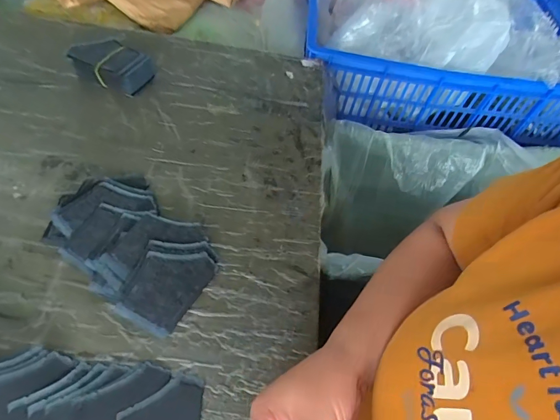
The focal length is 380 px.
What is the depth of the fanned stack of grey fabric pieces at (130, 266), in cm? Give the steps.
Edge pixels: (62, 196), (192, 304)
Physical span ≈ 20.9 cm
Span in the image = √((192 − 62)² + (304 − 196)²) = 169 px
Depth = focal length × physical span / span in the image = 380 × 20.9 / 169 = 47.0 cm
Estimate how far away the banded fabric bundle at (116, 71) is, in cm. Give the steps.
Edge pixels: (70, 47), (151, 79)
Physical span ≈ 14.1 cm
Span in the image = √((151 − 70)² + (79 − 47)²) = 87 px
Depth = focal length × physical span / span in the image = 380 × 14.1 / 87 = 61.6 cm
